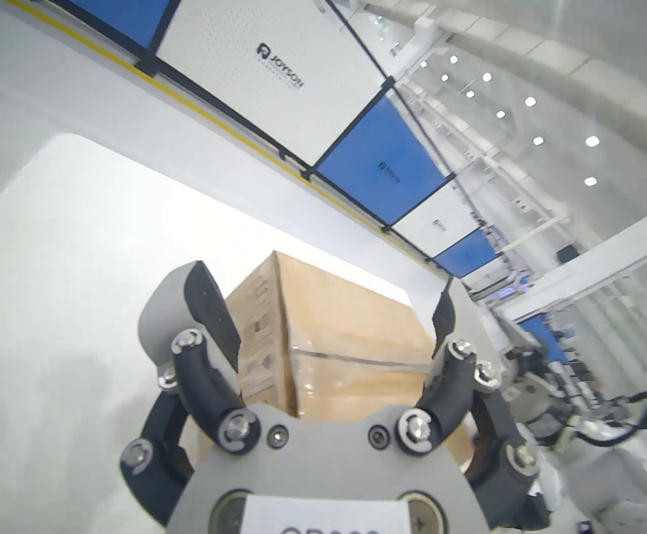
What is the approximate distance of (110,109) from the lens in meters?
1.203

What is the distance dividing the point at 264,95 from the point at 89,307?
220.8 cm

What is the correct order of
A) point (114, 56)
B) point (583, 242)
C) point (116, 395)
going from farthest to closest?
point (583, 242) → point (114, 56) → point (116, 395)

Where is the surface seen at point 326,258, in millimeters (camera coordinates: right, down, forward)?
(-11, -25, 674)

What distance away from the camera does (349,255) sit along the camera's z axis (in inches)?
91.70

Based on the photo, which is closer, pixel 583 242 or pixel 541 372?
pixel 541 372

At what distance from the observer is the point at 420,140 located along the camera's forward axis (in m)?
2.497

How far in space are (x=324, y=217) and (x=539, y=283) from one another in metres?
5.587

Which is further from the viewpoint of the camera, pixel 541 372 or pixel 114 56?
pixel 114 56

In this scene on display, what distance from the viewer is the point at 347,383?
22.4 centimetres

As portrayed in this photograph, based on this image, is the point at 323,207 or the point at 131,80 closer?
the point at 131,80

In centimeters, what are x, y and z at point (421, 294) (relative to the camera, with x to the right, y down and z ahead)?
(120.9, 35.9, 319.5)

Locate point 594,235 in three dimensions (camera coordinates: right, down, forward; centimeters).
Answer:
(581.7, -69.7, 490.4)

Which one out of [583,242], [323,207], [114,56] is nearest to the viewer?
[114,56]

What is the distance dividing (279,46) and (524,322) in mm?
7206

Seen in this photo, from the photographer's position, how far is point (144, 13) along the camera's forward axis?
1.357 metres

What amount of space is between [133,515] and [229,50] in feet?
7.665

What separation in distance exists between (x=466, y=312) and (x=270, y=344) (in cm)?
16.2

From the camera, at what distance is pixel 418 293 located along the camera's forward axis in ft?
10.270

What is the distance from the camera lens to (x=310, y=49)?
5.642 ft

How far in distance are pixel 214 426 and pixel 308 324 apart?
16.3cm

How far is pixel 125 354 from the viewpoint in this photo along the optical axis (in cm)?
25.0

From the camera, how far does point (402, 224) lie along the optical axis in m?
3.439
